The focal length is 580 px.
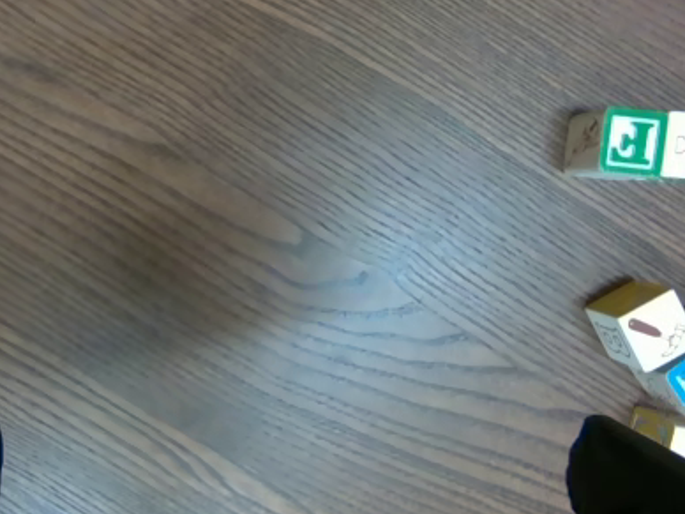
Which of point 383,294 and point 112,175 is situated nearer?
point 112,175

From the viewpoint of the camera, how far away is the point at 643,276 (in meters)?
0.325

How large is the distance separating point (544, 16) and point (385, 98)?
92mm

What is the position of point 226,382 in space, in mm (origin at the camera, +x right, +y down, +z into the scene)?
(-61, 65, 295)

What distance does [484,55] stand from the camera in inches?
11.92

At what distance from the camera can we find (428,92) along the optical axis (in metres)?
0.300

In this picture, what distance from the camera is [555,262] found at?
12.48 inches

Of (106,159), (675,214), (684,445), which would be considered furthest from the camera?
(675,214)

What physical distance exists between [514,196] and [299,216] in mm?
112

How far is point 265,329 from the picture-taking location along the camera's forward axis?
11.64 inches

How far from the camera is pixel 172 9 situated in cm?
27.6

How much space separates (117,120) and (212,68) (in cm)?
5.5

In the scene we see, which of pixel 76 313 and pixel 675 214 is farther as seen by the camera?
pixel 675 214

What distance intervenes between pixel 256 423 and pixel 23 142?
187mm

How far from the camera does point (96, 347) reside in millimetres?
282

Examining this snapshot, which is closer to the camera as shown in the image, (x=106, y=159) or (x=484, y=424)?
(x=106, y=159)

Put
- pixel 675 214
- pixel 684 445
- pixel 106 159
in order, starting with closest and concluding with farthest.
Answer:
pixel 106 159 → pixel 684 445 → pixel 675 214

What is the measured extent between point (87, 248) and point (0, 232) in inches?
1.76

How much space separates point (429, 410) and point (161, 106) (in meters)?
0.210

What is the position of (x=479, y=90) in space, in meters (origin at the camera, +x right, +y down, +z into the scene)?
(0.069, -0.085, 0.304)

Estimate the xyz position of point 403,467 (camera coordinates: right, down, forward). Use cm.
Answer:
(3.1, 11.1, 31.3)

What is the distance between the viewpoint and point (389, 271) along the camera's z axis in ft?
0.996

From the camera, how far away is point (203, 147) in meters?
0.283
